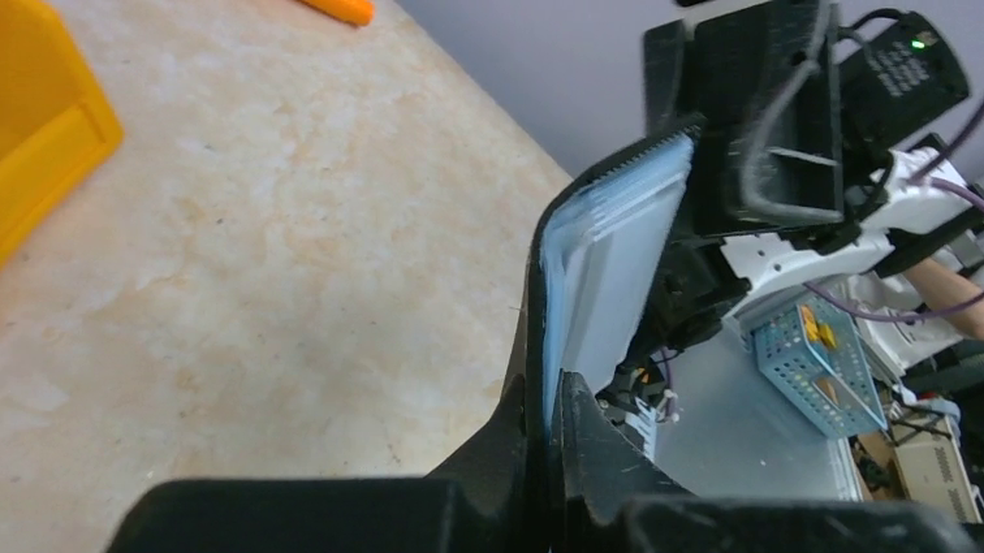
Is the gripper more to the left than the yellow bin at column 56, row 133 is? No
How much further along its pointing direction must the tool tip go to reach the level of the yellow bin at column 56, row 133? ~5.9 inches
